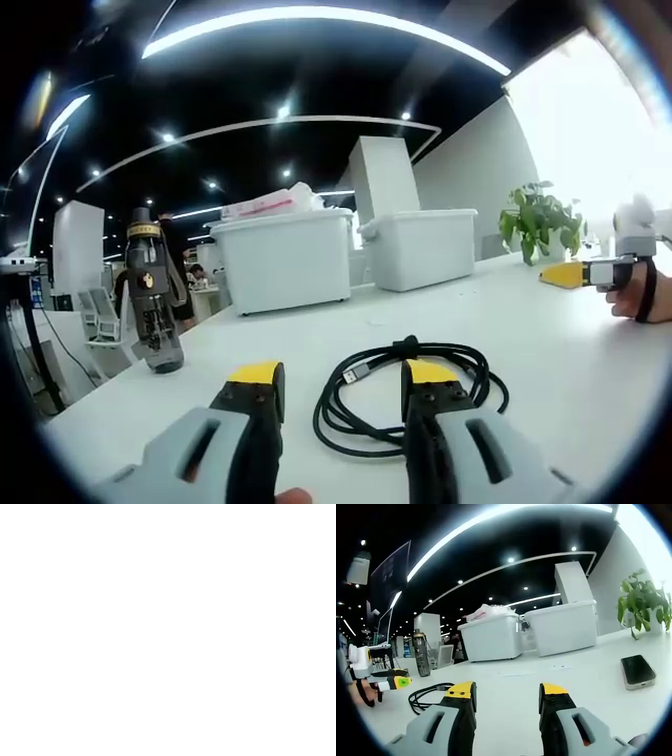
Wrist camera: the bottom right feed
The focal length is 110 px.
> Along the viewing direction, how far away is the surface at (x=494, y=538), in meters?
1.76 m
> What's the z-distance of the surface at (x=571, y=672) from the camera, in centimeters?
26 cm
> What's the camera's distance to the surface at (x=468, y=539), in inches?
65 in
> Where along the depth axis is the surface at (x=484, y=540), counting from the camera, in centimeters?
178 cm
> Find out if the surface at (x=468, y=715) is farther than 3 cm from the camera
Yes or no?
yes
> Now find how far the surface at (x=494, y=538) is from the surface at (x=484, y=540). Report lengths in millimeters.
210 mm
